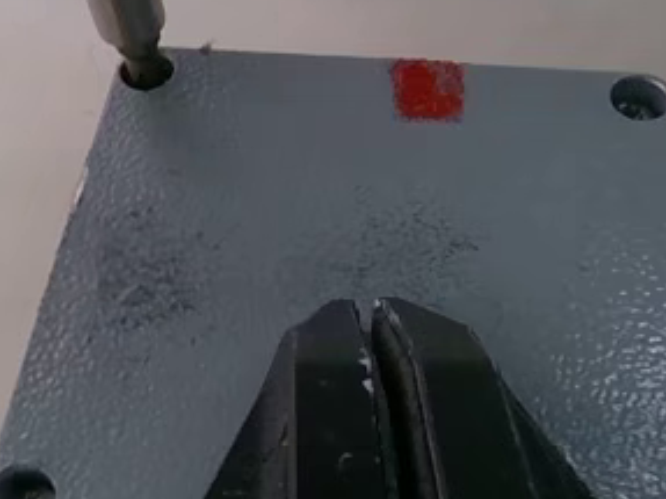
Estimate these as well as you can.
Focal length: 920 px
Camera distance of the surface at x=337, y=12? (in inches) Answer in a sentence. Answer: Relative to the camera, the surface at x=337, y=12 sits at a depth of 7.7 in.
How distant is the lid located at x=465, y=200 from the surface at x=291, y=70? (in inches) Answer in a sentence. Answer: A straight line from the surface at x=291, y=70 to the lid located at x=465, y=200 would be 1.1 in long.
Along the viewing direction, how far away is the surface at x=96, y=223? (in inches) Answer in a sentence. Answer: The surface at x=96, y=223 has a depth from the camera of 4.2 in.
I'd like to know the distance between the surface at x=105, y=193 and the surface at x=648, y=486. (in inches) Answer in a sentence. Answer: The vector from the surface at x=105, y=193 to the surface at x=648, y=486 has a length of 2.6 in.
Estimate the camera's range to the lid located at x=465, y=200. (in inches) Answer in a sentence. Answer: Along the camera's viewing axis, the lid located at x=465, y=200 is 4.2 in out.
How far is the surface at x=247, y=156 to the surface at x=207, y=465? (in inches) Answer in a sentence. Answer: The distance separating the surface at x=247, y=156 and the surface at x=207, y=465 is roughly 1.5 in.
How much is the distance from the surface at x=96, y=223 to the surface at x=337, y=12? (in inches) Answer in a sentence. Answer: The estimated distance from the surface at x=337, y=12 to the surface at x=96, y=223 is 4.1 in.
